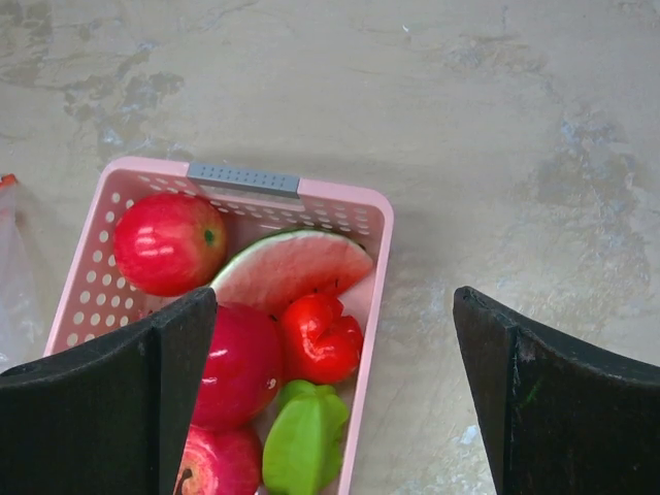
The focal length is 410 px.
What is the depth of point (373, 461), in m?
0.30
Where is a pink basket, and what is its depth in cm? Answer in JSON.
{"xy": [382, 268], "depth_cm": 24.5}
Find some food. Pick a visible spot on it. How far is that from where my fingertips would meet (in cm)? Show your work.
Where the fingertips would meet: at (333, 296), depth ≈ 15.0 cm
Food: at (168, 242), depth ≈ 27.2 cm
Ahead = object depth − fingertip depth = 27.2 − 15.0 = 12.2 cm
Right of the fingertips ≈ -11.2 cm
Down from the fingertips ≈ -2.3 cm
Total distance = √(ahead² + right² + down²) = √(12.2² + (-11.2)² + (-2.3)²) = 16.7 cm
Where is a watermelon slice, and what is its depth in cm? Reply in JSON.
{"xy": [294, 266], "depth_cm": 29.0}
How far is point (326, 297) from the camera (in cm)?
28.6
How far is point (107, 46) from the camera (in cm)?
40.9
